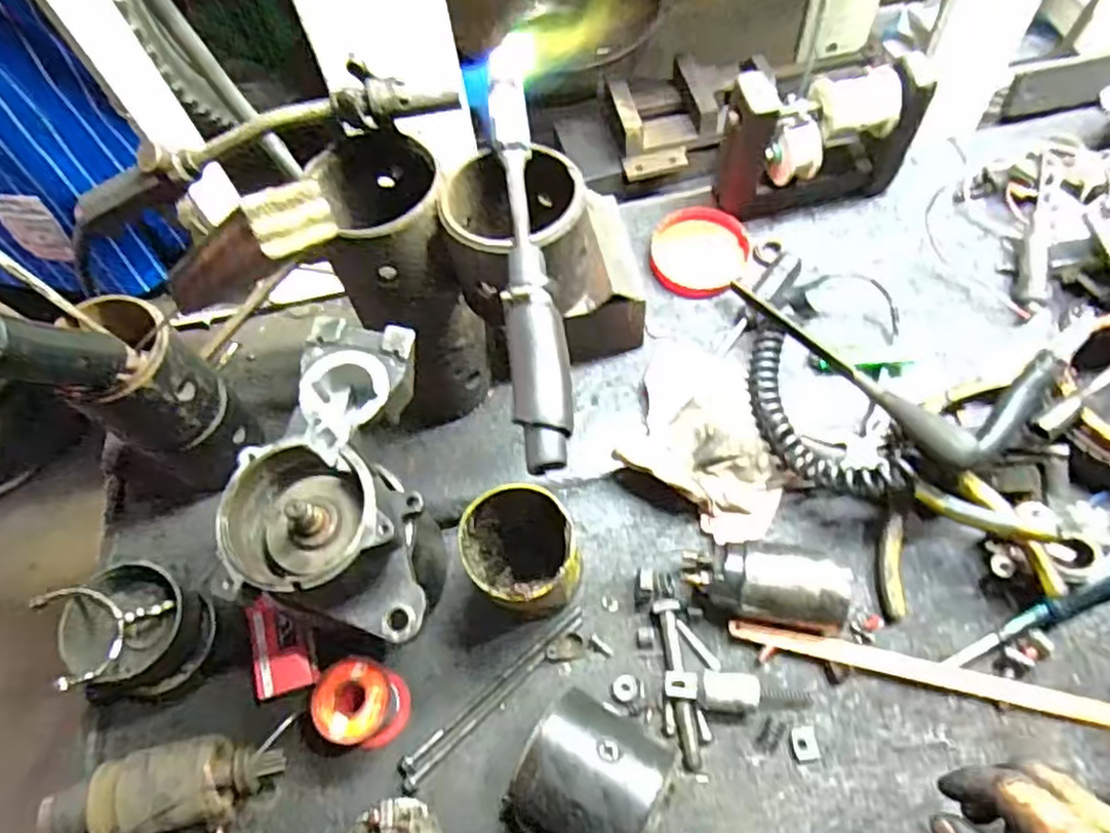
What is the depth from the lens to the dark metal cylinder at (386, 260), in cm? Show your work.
Edge pixels: (357, 133), (446, 423)
True span across the view ≈ 22.7 cm
Span in pixels = √((446 − 357)² + (423 − 133)²) = 303 px
Focal length ≈ 710 px
Depth = focal length × true span ÷ span in pixels = 710 × 22.7 ÷ 303 = 53.2 cm
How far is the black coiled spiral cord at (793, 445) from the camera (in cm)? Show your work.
Edge pixels: (754, 338), (906, 493)
True span across the view ≈ 17.1 cm
Span in pixels = √((906 − 754)² + (493 − 338)²) = 217 px
Depth = focal length × true span ÷ span in pixels = 710 × 17.1 ÷ 217 = 55.9 cm
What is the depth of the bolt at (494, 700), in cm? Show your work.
Edge pixels: (578, 606), (400, 784)
True span across the view ≈ 18.3 cm
Span in pixels = √((578 − 400)² + (784 − 606)²) = 252 px
Depth = focal length × true span ÷ span in pixels = 710 × 18.3 ÷ 252 = 51.6 cm
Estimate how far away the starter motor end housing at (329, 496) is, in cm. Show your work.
Edge pixels: (333, 316), (333, 621)
True span across the view ≈ 18.9 cm
Span in pixels = 621 − 316 = 305 px
Depth = focal length × true span ÷ span in pixels = 710 × 18.9 ÷ 305 = 44.0 cm
